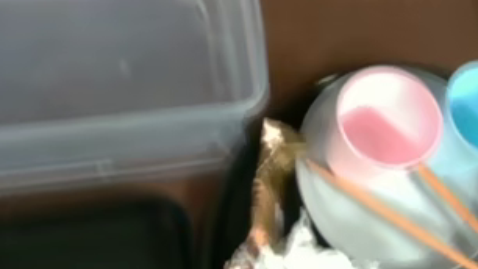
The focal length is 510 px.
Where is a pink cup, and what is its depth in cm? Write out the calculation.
Location: (388, 116)
Edge pixels: (376, 177), (399, 68)
Size in the image = √((399 - 376)² + (177 - 68)²) = 111 px
Real size ≈ 8.1 cm
Distance from the camera = focal length · real size / size in the image = 510 · 8.1 / 111 = 37.2 cm
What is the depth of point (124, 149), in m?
0.376
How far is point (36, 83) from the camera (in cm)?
42.4
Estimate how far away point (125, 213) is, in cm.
40.5
